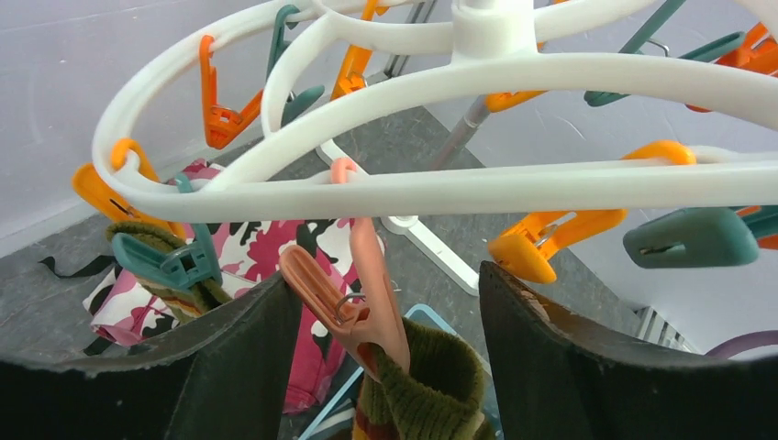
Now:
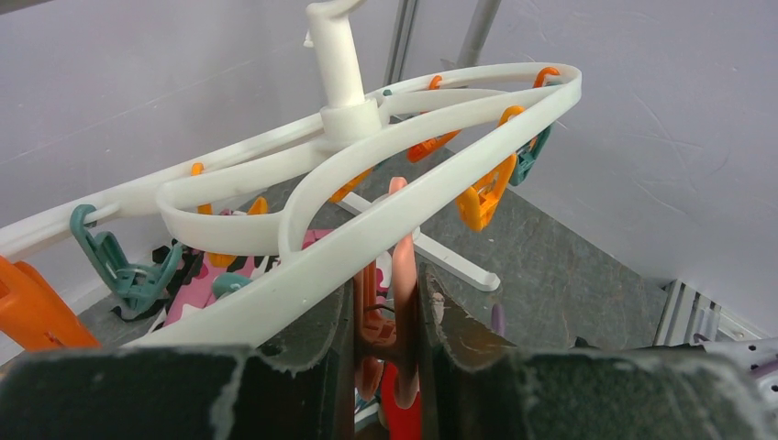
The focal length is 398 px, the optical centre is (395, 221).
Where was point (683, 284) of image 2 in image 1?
[655, 312]
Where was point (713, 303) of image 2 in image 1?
[678, 335]
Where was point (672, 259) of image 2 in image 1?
[652, 287]
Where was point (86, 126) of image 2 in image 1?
[35, 23]
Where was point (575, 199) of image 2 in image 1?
hidden
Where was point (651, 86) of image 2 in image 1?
[685, 113]
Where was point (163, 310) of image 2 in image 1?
[112, 271]
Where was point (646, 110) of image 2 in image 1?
[672, 136]
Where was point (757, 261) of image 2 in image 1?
[733, 304]
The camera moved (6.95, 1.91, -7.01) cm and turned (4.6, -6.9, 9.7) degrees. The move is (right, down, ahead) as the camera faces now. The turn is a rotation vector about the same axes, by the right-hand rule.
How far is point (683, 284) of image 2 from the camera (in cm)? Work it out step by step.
Match in image 1: (655, 312)
Lens distortion: small
Corrected for the turn = (655, 312) rotated by (-4.6, 6.9, -9.7) degrees = (752, 302)
Shift in x = 752 - 683 = 69 px
Pixels from centre = 752 - 395 = 357 px
Depth = (focal length × move right - pixels from centre × move ahead) / shift = (398 × 6.95 - 357 × (-7.01)) / 69 = (2766.1 - (-2502.57)) / 69 = 5268.67 / 69 = 76.4 cm
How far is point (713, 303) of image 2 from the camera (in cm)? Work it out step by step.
Match in image 1: (678, 335)
Lens distortion: small
Corrected for the turn = (678, 335) rotated by (-4.6, 6.9, -9.7) degrees = (786, 324)
Shift in x = 786 - 713 = 73 px
Pixels from centre = 786 - 395 = 391 px
Depth = (focal length × move right - pixels from centre × move ahead) / shift = (398 × 6.95 - 391 × (-7.01)) / 73 = (2766.1 - (-2740.91)) / 73 = 5507.01 / 73 = 75.4 cm
